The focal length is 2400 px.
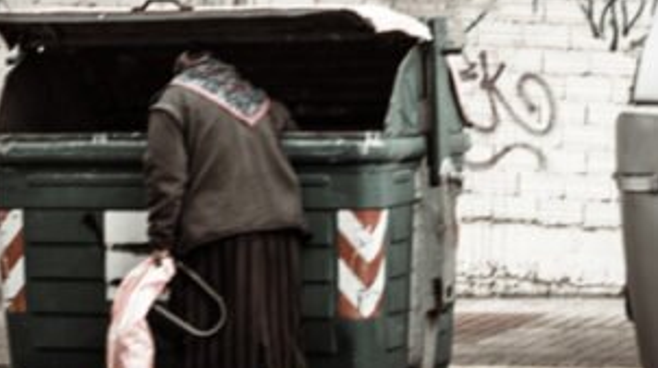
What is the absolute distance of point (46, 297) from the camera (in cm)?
902

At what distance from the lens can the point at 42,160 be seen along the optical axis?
8941 mm

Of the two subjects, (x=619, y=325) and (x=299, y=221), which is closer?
(x=299, y=221)

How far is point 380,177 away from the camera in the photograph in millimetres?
8645

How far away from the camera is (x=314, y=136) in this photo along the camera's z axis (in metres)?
8.64

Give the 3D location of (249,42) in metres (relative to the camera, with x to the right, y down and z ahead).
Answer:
(-0.31, -0.56, 9.41)

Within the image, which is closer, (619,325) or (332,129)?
(332,129)

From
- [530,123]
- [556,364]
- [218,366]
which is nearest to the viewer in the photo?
[218,366]

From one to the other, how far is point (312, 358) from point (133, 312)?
74 centimetres

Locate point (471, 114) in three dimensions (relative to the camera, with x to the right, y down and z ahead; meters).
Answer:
(0.85, -0.42, 14.36)

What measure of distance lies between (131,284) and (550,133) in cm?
616

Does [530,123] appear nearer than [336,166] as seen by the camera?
No

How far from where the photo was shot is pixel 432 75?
9241 millimetres

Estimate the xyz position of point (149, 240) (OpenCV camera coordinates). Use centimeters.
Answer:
(-64, 20, 854)

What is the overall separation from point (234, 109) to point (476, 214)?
19.5ft

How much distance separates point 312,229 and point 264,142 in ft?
1.24

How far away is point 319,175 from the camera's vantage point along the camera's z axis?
28.4 ft

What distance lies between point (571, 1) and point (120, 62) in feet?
15.7

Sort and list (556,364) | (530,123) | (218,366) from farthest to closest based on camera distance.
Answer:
(530,123) → (556,364) → (218,366)

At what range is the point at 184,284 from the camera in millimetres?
8526

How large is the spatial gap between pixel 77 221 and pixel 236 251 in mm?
780

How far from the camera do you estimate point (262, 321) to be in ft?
27.8

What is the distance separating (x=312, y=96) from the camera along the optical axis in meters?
9.94
